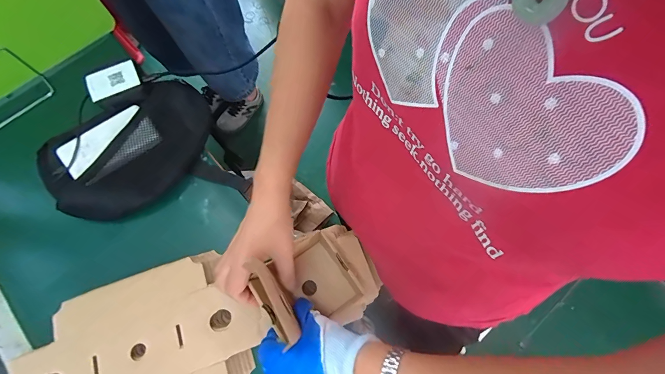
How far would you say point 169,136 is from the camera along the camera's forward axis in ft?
1.78

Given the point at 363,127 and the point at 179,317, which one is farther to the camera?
the point at 179,317

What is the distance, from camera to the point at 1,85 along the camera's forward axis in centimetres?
61.3

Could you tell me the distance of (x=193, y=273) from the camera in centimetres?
45.4

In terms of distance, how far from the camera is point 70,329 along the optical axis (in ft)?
1.42

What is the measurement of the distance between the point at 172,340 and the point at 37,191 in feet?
1.88

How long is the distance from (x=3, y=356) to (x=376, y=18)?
656 millimetres

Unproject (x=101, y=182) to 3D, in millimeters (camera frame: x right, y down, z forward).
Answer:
(-364, -7, 521)

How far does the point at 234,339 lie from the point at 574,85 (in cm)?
44.4

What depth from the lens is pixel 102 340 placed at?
1.419 ft

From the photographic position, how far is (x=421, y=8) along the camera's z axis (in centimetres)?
18.3

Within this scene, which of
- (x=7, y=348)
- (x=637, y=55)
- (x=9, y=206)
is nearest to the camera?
(x=637, y=55)

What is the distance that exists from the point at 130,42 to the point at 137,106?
1.28 metres

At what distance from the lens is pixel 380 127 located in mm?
265

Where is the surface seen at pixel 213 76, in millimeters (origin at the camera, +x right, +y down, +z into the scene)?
(-379, -353, 1050)

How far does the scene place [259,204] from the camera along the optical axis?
1.242 ft

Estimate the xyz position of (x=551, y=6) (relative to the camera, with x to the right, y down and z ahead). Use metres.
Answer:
(0.094, -0.077, 0.137)

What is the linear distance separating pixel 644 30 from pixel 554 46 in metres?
0.03

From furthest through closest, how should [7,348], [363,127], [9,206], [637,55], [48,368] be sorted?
[9,206], [7,348], [48,368], [363,127], [637,55]

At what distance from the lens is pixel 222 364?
1.366 feet

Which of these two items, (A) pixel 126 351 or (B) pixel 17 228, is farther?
(B) pixel 17 228

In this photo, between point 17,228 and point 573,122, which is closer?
point 573,122

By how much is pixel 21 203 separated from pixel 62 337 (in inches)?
17.63
